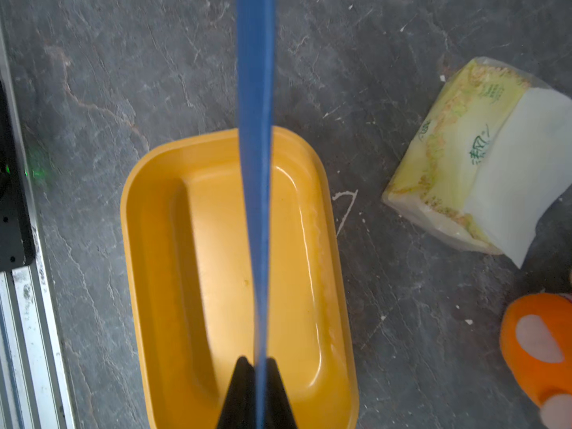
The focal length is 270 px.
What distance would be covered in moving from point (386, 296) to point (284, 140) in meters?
0.171

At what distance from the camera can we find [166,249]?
0.795 feet

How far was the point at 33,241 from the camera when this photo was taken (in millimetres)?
263

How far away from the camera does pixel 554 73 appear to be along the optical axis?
26.6cm

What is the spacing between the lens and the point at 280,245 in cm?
26.2

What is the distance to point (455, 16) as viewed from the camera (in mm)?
266

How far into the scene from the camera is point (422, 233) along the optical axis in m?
0.264

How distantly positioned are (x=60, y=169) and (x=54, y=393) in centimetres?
22.7

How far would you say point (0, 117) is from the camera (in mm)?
256

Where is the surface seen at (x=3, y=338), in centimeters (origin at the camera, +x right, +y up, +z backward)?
(-31.0, -12.6, -26.1)

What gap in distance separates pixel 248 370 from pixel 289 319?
0.183 m

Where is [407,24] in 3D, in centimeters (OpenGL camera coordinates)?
(11.4, 16.8, -26.6)

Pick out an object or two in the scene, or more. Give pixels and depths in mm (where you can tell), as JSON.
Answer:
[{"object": "yellow tissue pack", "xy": [490, 158], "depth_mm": 220}, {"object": "mustard-yellow storage box", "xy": [131, 243], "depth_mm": 200}, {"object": "navy envelope", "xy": [255, 144]}]

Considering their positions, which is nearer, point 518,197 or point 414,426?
point 518,197

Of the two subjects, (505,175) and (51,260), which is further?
(51,260)

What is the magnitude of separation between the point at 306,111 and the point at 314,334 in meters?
0.203

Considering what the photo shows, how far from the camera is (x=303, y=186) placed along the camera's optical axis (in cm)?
25.7
